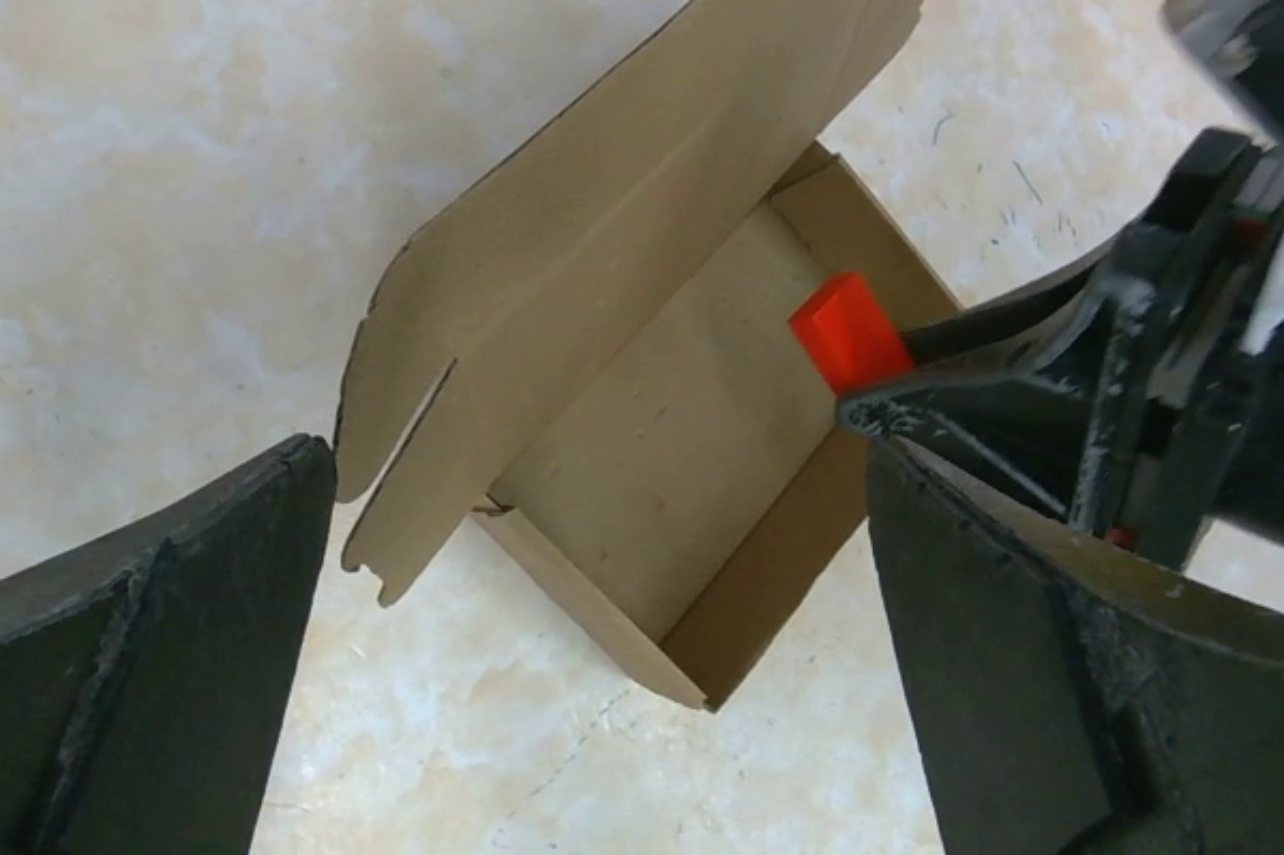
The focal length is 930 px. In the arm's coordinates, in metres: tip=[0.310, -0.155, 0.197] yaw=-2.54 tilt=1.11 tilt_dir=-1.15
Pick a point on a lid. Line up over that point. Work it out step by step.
Lid: pixel (637, 191)
Spot straight below the gripper: (466, 490)
Error right in the picture ≈ 0.028 m
Error up in the picture ≈ 0.068 m
Picture right, in the arm's axes = (cos(yaw), sin(yaw)) = (cos(-2.54), sin(-2.54)) = (-0.824, -0.566)
Picture up, in the arm's axes = (-sin(yaw), cos(yaw)) = (0.566, -0.824)
Move = error right × picture right + error up × picture up = 0.028 × (-0.824, -0.566) + 0.068 × (0.566, -0.824) = (0.015, -0.072) m
Target = tip + move = (0.310, -0.155) + (0.015, -0.072) = (0.325, -0.227) m
Length of the move = √(0.015² + (-0.072)²) = 0.074 m
Lined up already (within 0.02 m)? 0.074 ≥ 0.02, so no
